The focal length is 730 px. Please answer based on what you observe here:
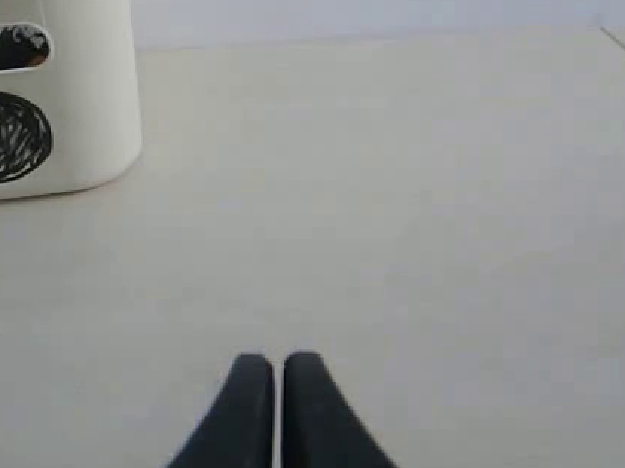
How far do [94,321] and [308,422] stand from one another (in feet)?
1.015

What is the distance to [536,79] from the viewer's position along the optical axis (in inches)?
23.87

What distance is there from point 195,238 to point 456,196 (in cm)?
16.7

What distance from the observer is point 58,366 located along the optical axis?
35.6cm

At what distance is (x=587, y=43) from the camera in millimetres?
666

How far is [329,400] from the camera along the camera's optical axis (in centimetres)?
10.0

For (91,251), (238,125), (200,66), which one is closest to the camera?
(91,251)

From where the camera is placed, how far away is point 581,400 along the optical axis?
339mm

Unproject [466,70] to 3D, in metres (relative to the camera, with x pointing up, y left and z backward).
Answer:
(0.139, -0.130, -0.623)

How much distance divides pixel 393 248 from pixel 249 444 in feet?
1.130

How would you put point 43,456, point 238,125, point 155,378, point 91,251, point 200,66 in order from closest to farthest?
point 43,456, point 155,378, point 91,251, point 238,125, point 200,66

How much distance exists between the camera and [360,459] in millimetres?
85

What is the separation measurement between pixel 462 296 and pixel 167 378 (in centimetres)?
15.9

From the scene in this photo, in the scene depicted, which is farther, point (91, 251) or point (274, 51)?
point (274, 51)

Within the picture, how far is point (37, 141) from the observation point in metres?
0.442

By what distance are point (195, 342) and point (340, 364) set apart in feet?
0.240

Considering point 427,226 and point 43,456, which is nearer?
point 43,456

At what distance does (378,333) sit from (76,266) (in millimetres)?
177

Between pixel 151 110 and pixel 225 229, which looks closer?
pixel 225 229

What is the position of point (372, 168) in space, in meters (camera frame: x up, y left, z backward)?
(0.045, -0.041, -0.498)

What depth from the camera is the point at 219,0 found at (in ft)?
2.090

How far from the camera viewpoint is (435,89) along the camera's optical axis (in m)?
0.592

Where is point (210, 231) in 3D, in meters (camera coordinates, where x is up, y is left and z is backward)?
(0.002, 0.062, -0.443)
